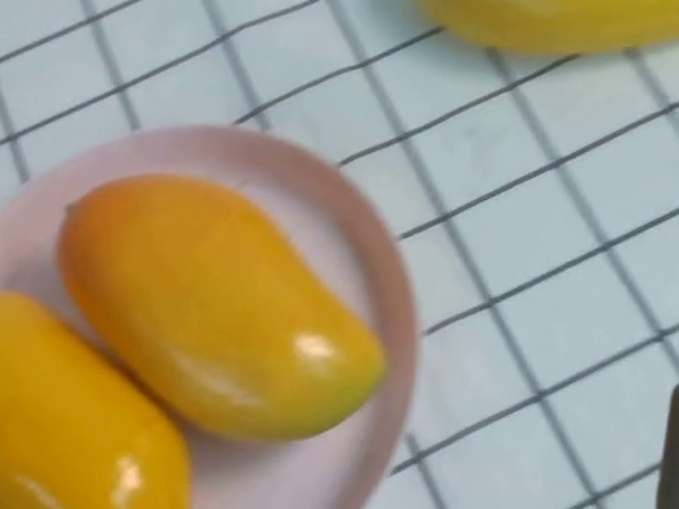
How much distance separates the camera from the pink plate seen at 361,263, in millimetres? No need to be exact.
345 millimeters
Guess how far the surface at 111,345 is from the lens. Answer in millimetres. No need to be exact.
304 millimeters
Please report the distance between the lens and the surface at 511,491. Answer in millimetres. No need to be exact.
311 millimeters
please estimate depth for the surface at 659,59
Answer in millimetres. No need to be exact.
360 millimeters
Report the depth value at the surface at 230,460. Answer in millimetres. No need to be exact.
329 millimeters
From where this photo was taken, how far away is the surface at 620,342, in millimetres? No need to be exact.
324 millimeters
